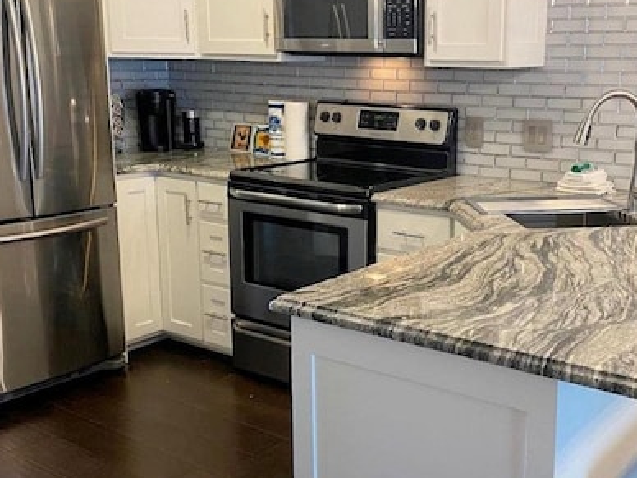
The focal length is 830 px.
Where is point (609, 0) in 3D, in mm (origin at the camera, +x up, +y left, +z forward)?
(880, -1075, 2998)

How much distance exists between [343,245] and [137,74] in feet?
6.00

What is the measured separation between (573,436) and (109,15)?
2.99m

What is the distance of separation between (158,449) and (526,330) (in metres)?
1.93

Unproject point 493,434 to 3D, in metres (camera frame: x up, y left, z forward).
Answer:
(-0.35, -0.32, 1.48)

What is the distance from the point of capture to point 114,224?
3.71m

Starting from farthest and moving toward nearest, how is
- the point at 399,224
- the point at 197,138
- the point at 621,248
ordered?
1. the point at 197,138
2. the point at 399,224
3. the point at 621,248

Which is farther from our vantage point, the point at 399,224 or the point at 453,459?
the point at 399,224

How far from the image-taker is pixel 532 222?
2655 millimetres

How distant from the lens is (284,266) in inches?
138

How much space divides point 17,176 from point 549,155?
2.06 metres

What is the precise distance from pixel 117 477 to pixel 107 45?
1864mm

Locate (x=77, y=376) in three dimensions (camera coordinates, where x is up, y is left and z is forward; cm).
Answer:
(-60, 104, 371)

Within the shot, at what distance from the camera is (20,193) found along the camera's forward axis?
10.9ft

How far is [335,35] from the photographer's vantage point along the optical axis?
3.45m

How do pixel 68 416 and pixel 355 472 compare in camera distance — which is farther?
pixel 68 416

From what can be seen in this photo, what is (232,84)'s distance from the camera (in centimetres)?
435

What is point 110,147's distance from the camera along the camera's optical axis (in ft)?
11.9

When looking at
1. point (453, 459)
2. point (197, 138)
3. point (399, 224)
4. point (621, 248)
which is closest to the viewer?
point (453, 459)

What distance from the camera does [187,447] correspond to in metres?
3.08

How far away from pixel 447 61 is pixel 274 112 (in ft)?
3.50

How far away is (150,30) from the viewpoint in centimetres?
388

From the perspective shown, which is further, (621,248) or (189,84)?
(189,84)
